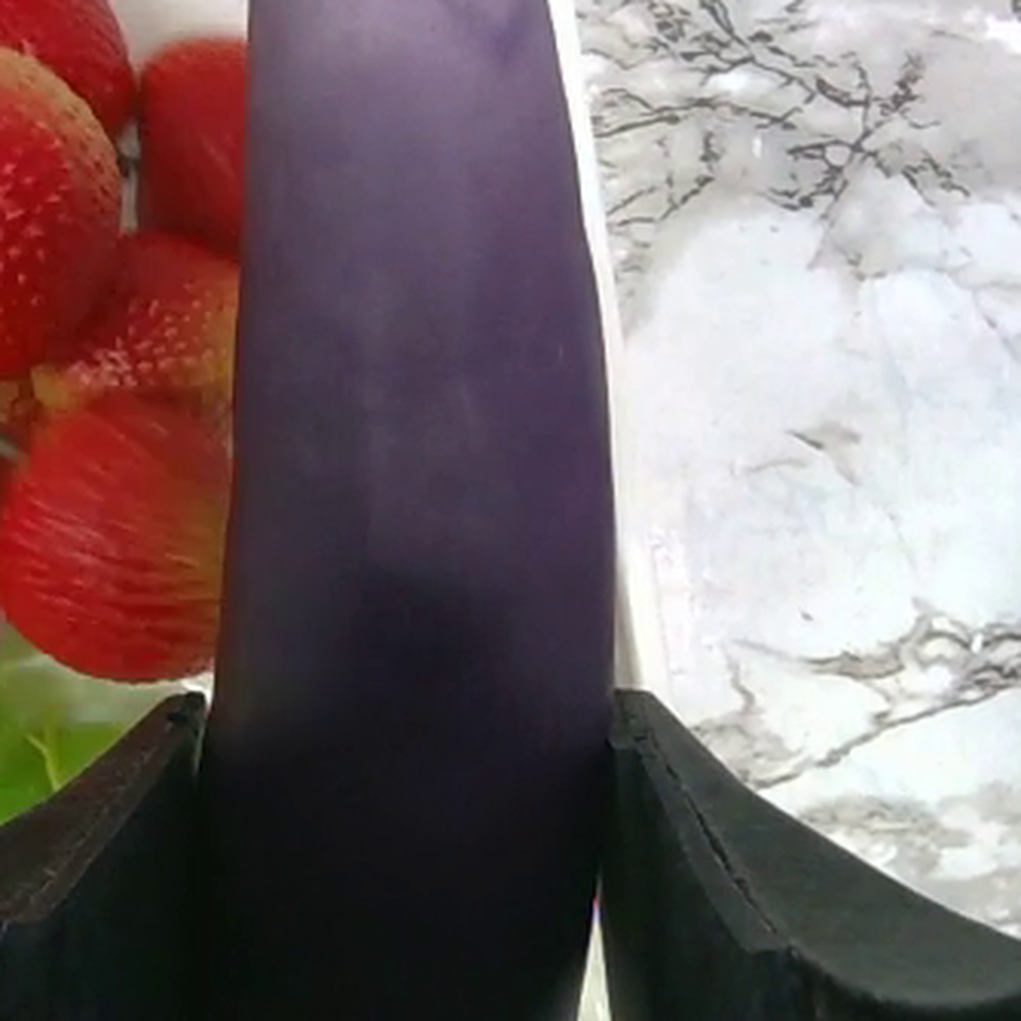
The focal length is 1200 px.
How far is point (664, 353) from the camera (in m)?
0.240
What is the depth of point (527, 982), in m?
0.124
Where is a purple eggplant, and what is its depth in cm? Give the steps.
Pixel: (408, 732)
Opposite edges: (230, 549), (611, 570)
Size in pixels = sqrt((611 - 230)^2 + (570 - 549)^2) = 382 px
Actual size: about 3.9 cm
Depth = focal length * actual size / size in pixels = 1200 * 3.9 / 382 = 12.3 cm
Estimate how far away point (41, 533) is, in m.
0.150
